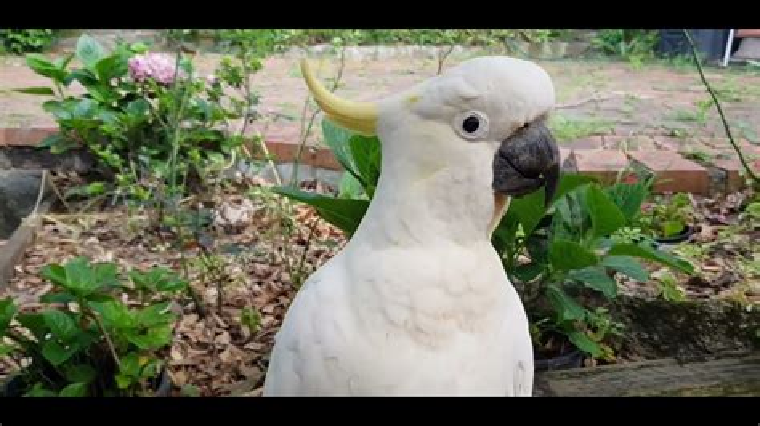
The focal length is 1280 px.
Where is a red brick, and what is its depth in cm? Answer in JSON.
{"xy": [674, 172], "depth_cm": 247.4}
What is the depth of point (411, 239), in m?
1.536
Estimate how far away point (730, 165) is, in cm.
250.6
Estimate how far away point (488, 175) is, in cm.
152.3
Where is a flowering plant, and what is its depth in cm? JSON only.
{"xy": [146, 117], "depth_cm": 241.0}
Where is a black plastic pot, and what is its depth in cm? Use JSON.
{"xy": [560, 362], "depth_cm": 197.3}
